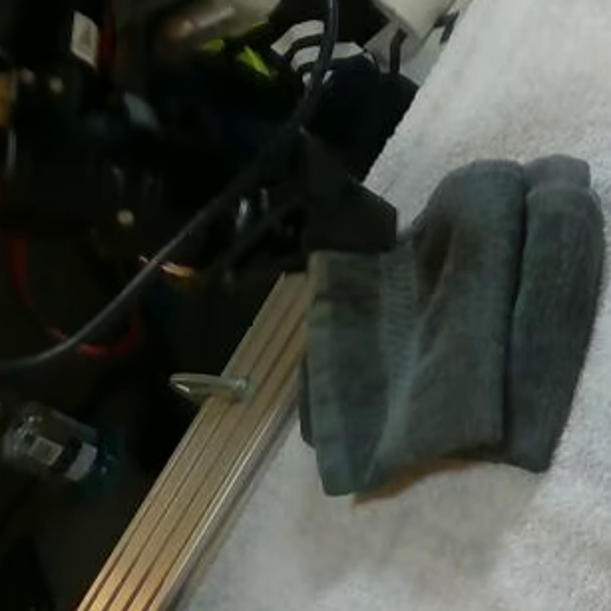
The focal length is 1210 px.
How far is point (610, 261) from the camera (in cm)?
56.8
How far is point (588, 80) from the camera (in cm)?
63.0
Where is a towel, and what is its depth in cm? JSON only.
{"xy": [460, 325], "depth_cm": 60.0}
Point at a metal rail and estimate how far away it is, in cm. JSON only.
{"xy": [211, 484], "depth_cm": 74.1}
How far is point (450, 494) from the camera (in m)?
0.587
